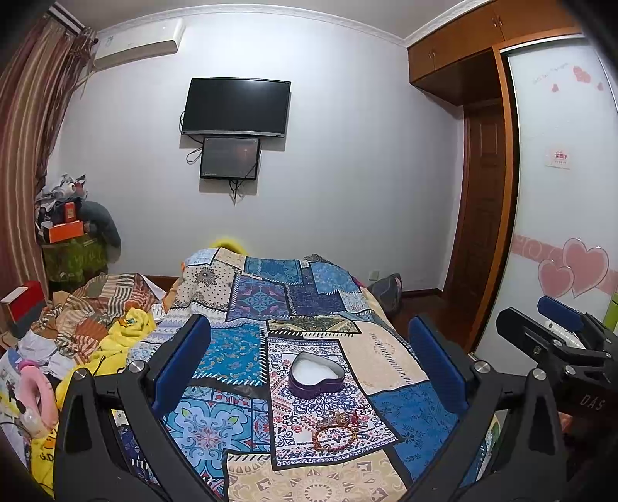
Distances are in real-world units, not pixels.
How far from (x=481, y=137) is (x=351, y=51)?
140.8cm

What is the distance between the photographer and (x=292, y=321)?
2.103 feet

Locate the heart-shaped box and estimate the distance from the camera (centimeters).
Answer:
[317,375], 38.7 centimeters

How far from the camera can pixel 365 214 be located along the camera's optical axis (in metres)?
1.854

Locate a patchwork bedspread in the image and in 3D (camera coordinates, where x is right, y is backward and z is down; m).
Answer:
[247,344], at (-0.139, -0.492, 0.215)

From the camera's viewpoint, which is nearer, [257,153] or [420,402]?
[420,402]

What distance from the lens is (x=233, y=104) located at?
1337 mm

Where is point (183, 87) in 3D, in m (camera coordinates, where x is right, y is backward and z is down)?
(-0.928, -1.262, -1.193)

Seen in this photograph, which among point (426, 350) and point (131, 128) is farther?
point (131, 128)

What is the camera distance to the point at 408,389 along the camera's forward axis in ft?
1.197

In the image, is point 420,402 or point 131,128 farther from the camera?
point 131,128

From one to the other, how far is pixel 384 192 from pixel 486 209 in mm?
968

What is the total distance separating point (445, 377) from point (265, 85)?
1783 millimetres

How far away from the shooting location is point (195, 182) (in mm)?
1485

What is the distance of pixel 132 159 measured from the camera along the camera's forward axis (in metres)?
1.306

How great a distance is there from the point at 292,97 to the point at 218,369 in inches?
68.16

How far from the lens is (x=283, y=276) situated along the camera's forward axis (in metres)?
1.027

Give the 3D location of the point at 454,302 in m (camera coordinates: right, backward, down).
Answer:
(1.431, -1.985, 0.525)

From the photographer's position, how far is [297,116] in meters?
1.531
